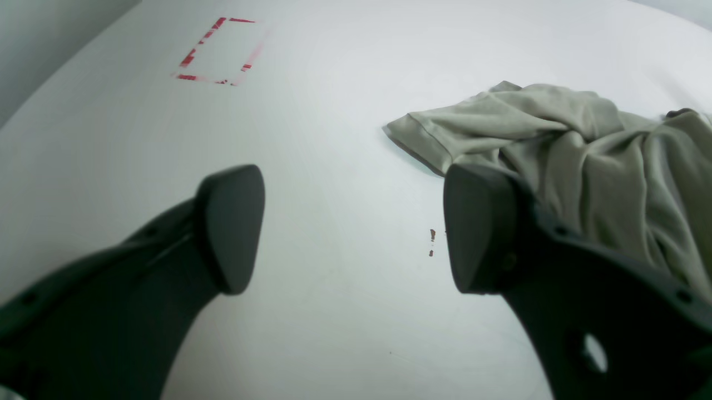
- Depth reading at the spot at column 234, row 215?
- around 3 inches
- Let me know the depth of the spot at column 90, row 126.
- around 12 inches
- What distance is the spot at column 689, row 180 from the camera at?
- around 8 inches
- Range to the spot at column 236, row 324?
- around 8 inches
- the depth at the spot at column 46, row 118?
- around 12 inches
- How far away does the spot at column 91, row 237 sit from the point where this was shot?
- around 9 inches
